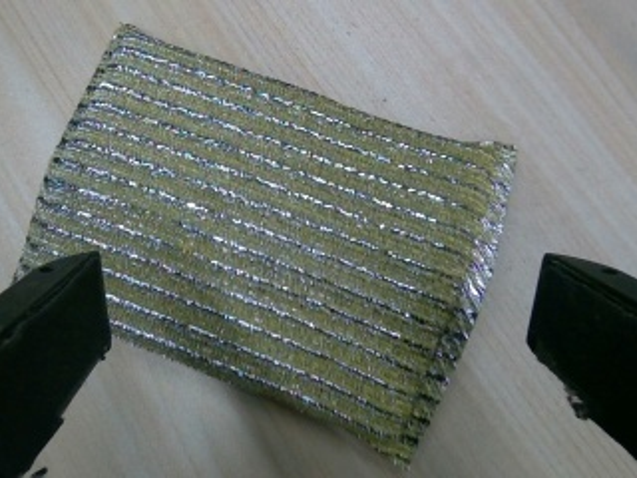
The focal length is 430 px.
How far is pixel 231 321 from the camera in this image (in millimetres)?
126

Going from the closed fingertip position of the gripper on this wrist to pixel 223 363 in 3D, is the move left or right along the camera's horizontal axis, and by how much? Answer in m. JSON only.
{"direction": "left", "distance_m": 0.026}

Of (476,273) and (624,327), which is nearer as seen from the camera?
(624,327)

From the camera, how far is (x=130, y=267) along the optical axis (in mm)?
127

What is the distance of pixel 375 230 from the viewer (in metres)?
0.13

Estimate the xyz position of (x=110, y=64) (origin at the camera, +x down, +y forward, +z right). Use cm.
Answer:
(-5.8, 13.8, -6.9)

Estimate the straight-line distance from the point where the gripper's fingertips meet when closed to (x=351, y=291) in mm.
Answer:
22

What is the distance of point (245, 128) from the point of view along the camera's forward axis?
0.445 feet

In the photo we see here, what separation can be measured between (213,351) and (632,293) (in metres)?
0.10

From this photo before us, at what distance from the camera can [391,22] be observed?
0.472 ft

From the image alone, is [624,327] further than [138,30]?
No

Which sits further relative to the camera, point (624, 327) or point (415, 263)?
point (415, 263)

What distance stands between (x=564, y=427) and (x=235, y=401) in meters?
0.09

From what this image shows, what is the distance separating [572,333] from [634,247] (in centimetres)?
7.4

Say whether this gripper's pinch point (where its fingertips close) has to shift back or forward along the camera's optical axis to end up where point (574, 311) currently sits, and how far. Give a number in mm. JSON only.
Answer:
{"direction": "back", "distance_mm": 33}

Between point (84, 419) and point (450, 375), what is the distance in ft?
0.36

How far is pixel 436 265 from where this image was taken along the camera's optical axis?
0.13m

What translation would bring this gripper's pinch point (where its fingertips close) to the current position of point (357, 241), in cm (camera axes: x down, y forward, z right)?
(-0.6, 1.9, 1.3)

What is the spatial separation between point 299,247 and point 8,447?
0.09 metres

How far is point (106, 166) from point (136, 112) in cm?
2.0

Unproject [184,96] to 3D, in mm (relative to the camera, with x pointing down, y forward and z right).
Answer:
(-46, 137, -44)

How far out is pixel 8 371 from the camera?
56 millimetres

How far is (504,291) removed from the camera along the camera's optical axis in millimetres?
133

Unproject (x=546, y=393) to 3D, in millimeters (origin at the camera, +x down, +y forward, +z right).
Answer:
(44, 130, 65)

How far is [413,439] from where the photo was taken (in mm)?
124
